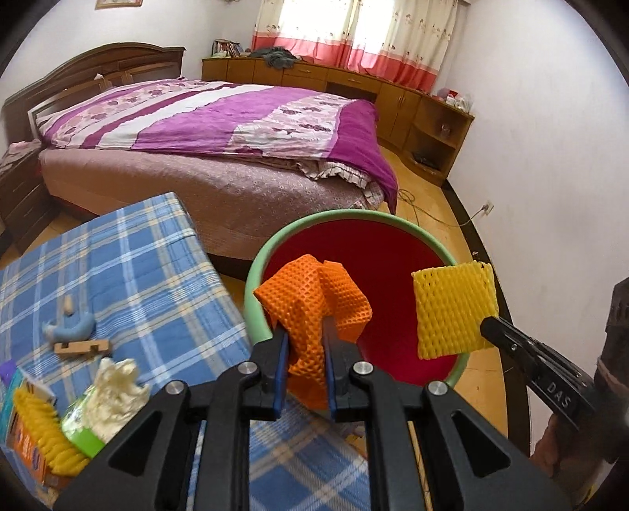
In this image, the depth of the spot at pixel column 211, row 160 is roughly 61.7 cm.
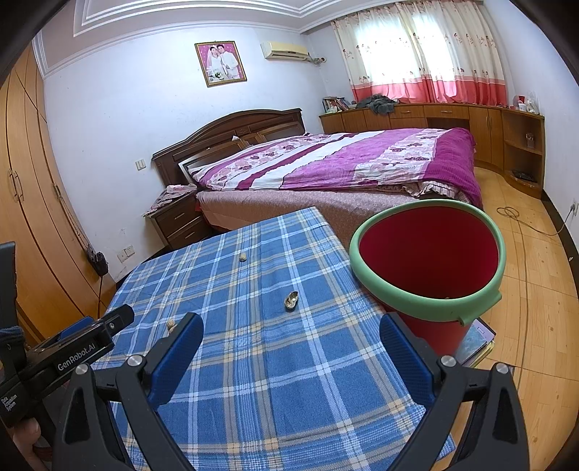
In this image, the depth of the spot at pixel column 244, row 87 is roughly 214.6 cm.
